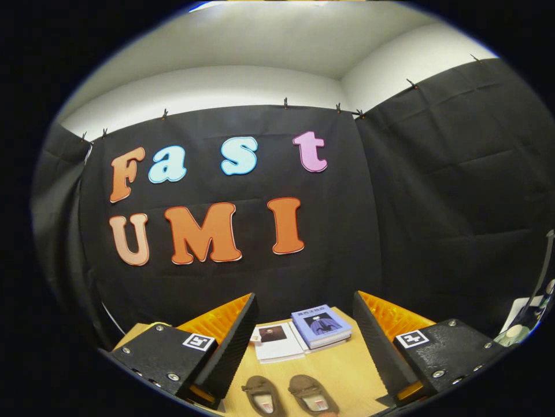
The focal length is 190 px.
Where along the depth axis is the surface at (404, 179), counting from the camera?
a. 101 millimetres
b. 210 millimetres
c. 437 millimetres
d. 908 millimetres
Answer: d
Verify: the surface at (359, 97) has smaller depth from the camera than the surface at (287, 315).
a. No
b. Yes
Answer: a
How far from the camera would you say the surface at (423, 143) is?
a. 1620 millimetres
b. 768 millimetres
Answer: b
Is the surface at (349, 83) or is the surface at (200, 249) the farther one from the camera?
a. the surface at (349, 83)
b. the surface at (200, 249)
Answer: a
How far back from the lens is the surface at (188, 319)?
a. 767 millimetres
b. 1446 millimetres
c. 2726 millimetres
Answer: a
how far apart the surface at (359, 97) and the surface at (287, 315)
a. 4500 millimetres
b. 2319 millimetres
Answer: b
